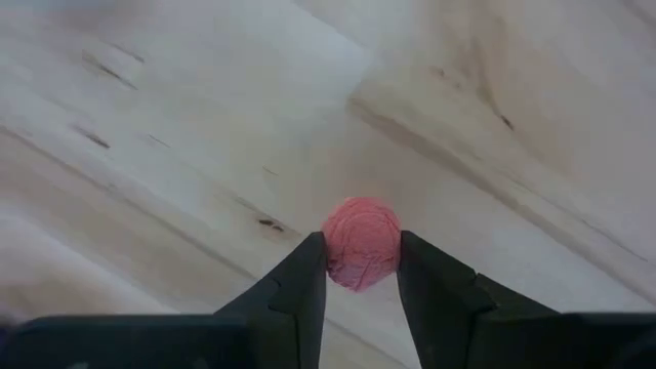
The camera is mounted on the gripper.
In camera coordinates, the point at <215, 192> has a depth of 14 cm.
From the lens, the point at <253, 120> is about 13 cm away.
Relative to the camera, the point at <580, 229> sits at a depth of 13 cm.
The estimated distance from the point at <358, 349> to the point at <97, 68> is 16 cm.
The point at <358, 349> and the point at <97, 68> differ in depth, and the closer of them is the point at <97, 68>.
Measured from the camera, the point at <142, 118> is 13 cm away.
The z-distance from the camera to the point at <103, 145> is 13 cm.
The direct distance between the point at <215, 192> and the point at <103, 145> works out to 5 cm.
